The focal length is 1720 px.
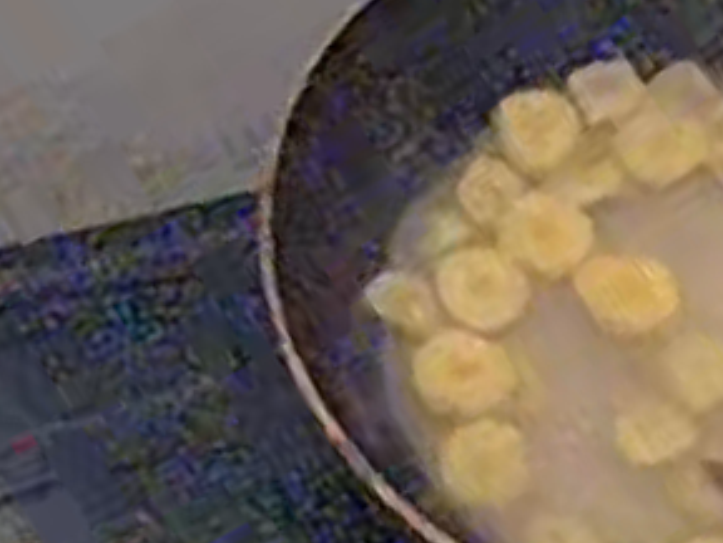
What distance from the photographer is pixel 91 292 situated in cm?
61.4

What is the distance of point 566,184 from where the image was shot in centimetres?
57.9

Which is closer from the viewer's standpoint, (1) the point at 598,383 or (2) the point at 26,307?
(1) the point at 598,383

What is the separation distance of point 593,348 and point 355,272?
0.260 feet

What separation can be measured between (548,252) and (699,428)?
0.079 metres

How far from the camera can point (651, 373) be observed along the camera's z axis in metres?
0.537

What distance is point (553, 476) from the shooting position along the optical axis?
0.517 m

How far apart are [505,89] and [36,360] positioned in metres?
0.186

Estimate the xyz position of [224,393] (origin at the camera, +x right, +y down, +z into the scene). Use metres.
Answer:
(-0.045, 0.041, 0.579)

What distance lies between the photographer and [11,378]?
60.0 cm

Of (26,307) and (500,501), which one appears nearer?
(500,501)

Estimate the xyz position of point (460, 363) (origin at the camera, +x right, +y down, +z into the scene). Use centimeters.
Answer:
(3.1, 2.9, 53.7)

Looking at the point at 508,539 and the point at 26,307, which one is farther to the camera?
the point at 26,307

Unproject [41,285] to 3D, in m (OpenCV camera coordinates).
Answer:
(-0.112, 0.005, 0.621)

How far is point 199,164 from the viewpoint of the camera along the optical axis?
25.99 inches

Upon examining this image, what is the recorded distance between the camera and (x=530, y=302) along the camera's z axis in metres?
0.552

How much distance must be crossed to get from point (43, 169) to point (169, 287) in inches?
3.08

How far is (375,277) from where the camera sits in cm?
54.9

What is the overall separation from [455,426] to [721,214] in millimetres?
126

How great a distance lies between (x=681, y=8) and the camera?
59.4 cm

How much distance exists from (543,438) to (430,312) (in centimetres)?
5.5
